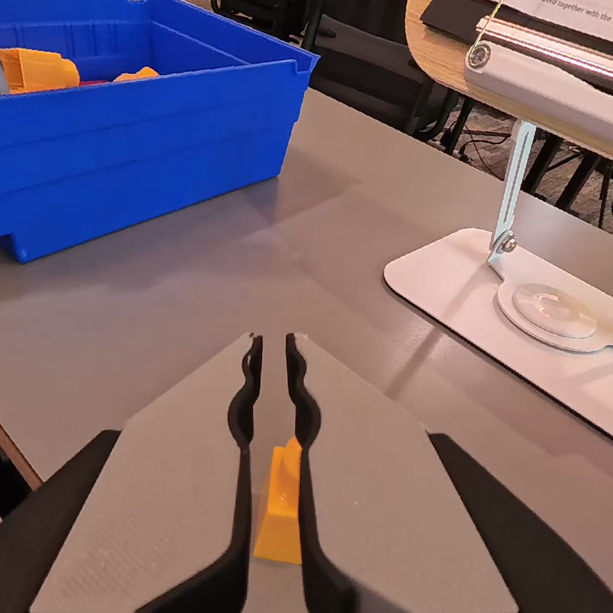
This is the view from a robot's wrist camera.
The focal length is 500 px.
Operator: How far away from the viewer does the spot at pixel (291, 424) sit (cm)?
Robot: 25.7 centimetres
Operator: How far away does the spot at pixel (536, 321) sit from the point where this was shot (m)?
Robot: 0.373 metres
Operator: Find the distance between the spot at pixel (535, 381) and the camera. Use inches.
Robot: 12.8 inches
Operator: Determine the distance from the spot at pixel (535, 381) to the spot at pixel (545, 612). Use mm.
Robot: 289 millimetres
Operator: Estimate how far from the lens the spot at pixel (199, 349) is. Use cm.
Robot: 28.8 centimetres
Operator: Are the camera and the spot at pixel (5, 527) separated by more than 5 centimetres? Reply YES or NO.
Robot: YES
